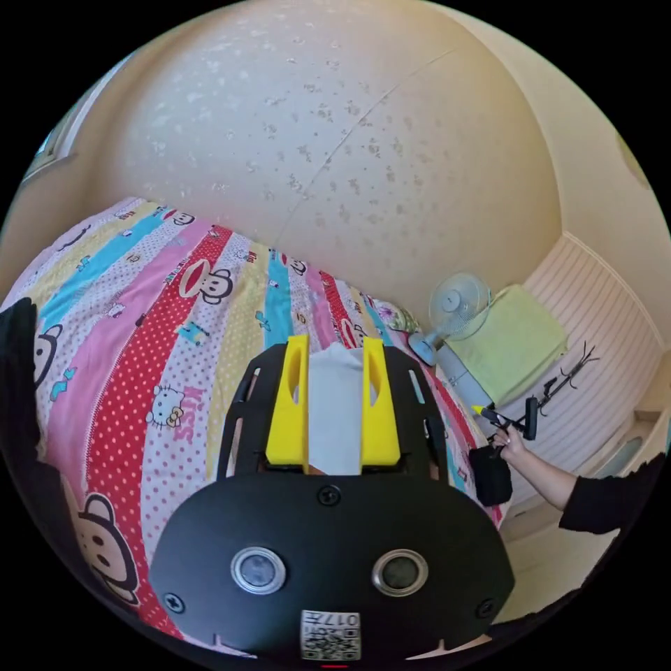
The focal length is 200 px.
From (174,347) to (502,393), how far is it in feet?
7.361

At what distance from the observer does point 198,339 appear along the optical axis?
15.43 inches

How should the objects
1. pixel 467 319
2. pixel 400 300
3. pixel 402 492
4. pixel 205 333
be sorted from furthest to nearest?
pixel 400 300
pixel 467 319
pixel 205 333
pixel 402 492

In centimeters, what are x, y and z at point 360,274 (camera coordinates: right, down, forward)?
(13.7, -42.8, 119.4)

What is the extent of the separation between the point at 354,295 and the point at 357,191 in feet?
1.937

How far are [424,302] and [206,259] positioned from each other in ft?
4.894

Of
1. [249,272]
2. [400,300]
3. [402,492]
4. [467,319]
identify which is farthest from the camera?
[400,300]

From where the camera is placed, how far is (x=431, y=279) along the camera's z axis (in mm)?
1354

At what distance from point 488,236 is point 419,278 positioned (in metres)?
0.722

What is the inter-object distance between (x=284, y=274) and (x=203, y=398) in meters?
0.667

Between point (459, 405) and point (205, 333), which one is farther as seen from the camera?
point (459, 405)

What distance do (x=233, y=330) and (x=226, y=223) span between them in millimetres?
697

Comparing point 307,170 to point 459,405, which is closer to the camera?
point 307,170

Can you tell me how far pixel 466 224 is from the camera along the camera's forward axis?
3.472 feet

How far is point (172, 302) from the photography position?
15.75 inches

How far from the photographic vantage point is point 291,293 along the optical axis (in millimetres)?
774

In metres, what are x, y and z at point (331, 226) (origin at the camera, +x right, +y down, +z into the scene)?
(-0.036, -0.613, 0.944)

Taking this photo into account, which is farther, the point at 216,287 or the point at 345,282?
the point at 345,282

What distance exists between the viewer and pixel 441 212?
980 millimetres

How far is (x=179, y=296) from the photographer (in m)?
0.424

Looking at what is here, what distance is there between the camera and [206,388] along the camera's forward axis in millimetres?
334

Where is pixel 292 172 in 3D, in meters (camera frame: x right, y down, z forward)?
(-0.214, -0.786, 0.700)

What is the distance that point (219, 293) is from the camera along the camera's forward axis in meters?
0.527
